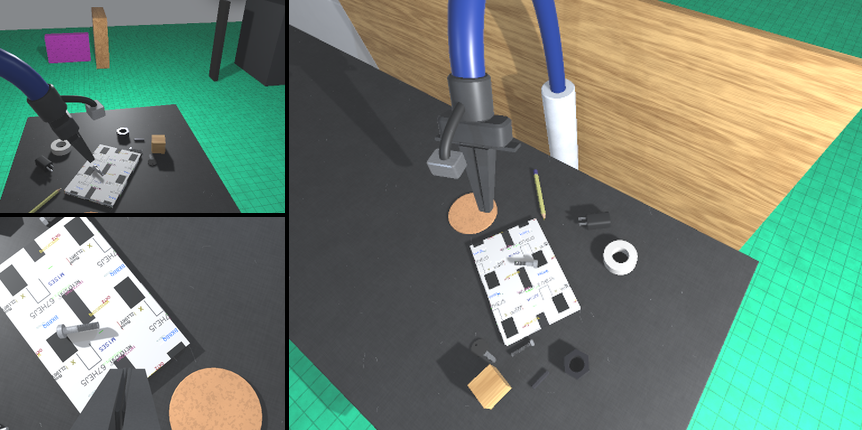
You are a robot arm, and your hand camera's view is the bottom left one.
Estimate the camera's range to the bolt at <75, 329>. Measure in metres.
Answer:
Roughly 0.228 m
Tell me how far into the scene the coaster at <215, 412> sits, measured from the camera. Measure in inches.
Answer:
Roughly 9.1 in
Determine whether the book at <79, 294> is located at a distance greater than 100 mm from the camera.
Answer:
Yes
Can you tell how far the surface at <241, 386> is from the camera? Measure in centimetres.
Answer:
Roughly 23.3 cm
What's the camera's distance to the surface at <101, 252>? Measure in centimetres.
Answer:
Roughly 24.9 cm
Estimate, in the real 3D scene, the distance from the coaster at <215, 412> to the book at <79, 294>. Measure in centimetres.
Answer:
Roughly 20.1 cm
